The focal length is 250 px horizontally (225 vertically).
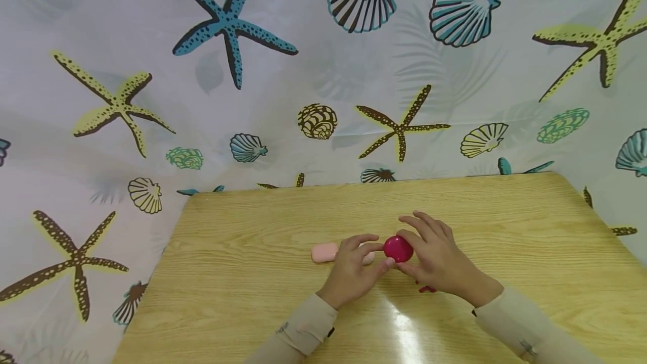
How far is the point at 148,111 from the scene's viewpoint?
1.669 feet

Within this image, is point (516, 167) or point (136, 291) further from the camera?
point (516, 167)

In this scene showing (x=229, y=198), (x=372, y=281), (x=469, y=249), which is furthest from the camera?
(x=229, y=198)

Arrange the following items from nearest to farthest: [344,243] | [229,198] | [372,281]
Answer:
[372,281], [344,243], [229,198]

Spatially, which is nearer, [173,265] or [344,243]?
[344,243]

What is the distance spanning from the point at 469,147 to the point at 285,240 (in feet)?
1.602

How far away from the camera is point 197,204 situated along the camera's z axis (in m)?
0.711

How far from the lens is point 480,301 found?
0.336 meters

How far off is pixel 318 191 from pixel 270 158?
0.167 metres

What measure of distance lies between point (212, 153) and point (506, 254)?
26.84 inches

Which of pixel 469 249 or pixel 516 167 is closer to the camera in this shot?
pixel 469 249

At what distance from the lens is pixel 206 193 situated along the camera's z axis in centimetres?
74.3

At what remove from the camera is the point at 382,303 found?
48.0 centimetres

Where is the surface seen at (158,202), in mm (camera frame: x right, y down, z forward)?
(-394, 55, 610)

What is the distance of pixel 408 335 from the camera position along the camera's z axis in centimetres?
44.2

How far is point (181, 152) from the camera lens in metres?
0.599

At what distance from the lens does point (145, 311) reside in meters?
0.527

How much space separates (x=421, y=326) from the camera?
450mm

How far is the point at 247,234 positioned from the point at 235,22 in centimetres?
47.6

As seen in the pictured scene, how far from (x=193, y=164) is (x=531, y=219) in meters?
0.803

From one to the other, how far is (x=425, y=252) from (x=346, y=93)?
333 mm

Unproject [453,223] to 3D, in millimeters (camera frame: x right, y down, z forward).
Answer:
(301, 107, 579)

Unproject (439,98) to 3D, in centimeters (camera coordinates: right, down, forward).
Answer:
(22.4, -17.6, 48.4)
